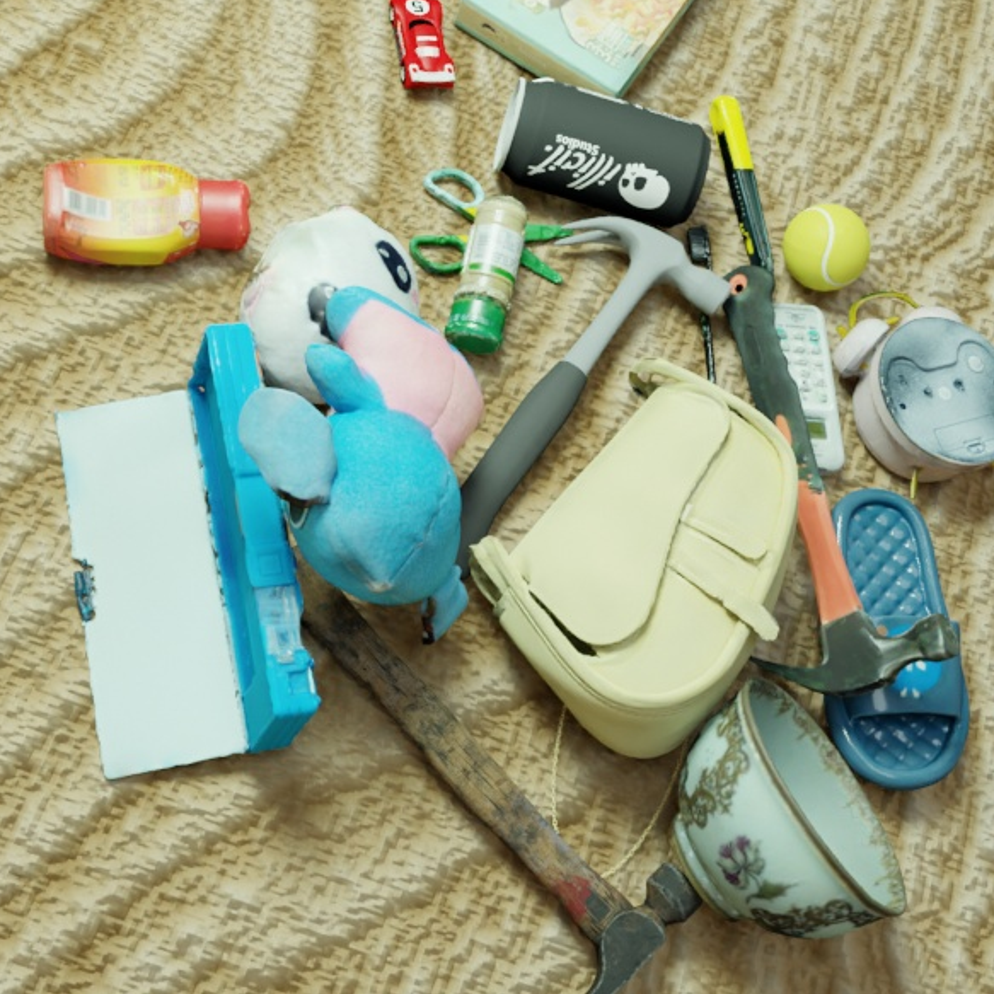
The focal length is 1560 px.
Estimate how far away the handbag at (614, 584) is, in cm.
99.1
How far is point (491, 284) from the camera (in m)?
1.071
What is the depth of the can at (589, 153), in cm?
114.6
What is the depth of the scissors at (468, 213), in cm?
113.7
